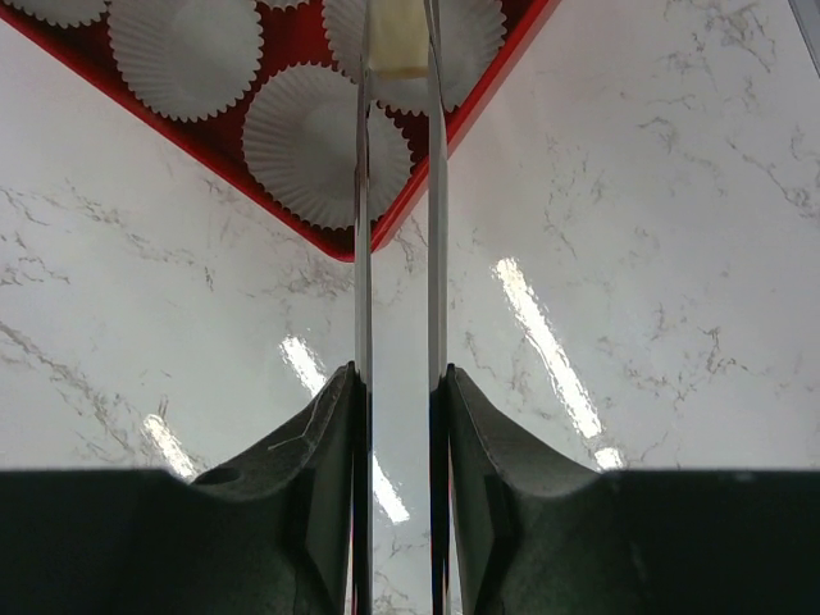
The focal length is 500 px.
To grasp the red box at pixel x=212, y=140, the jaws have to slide left.
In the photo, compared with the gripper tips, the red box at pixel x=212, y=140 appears higher.
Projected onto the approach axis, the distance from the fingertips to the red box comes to 132 millimeters.
